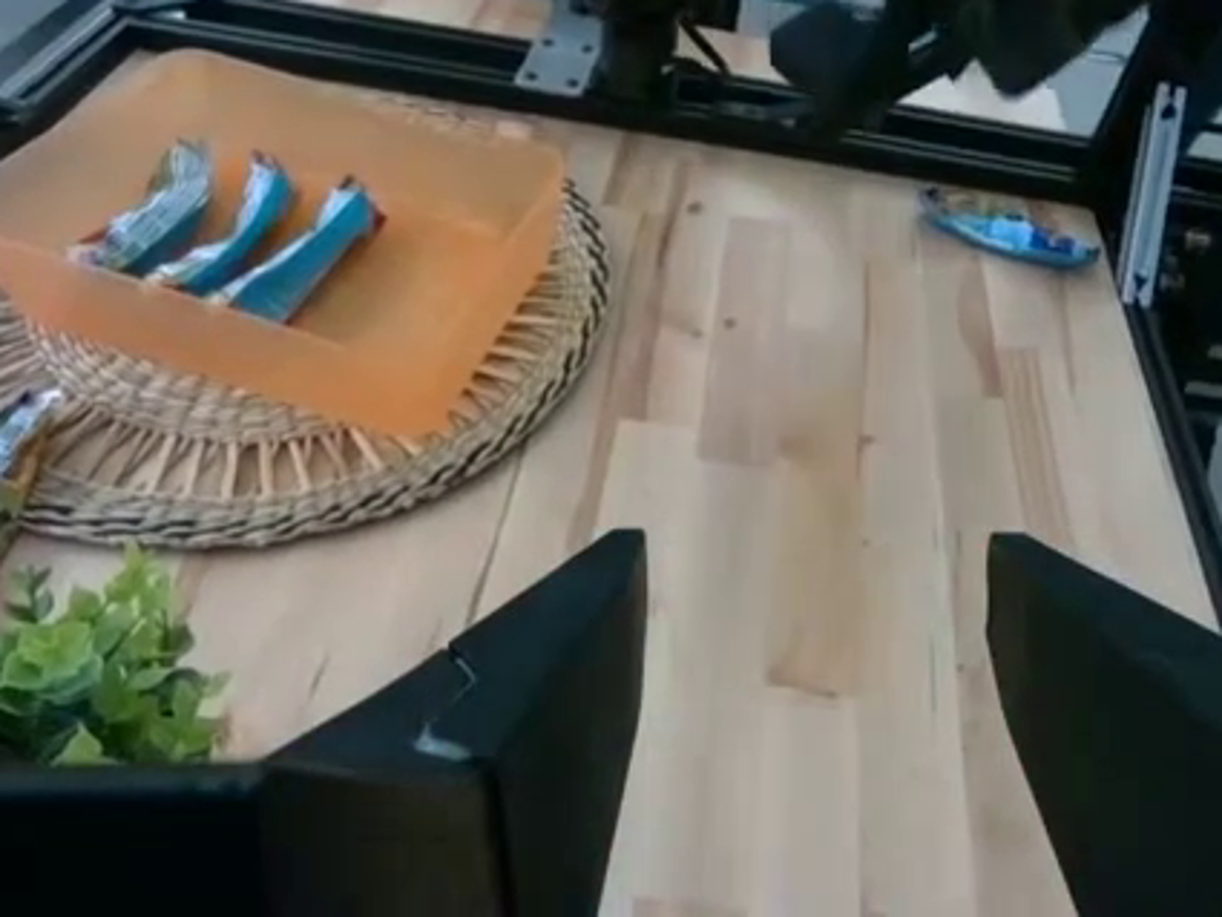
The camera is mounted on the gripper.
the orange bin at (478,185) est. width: 10.5 inches
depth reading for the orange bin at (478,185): 22.4 inches
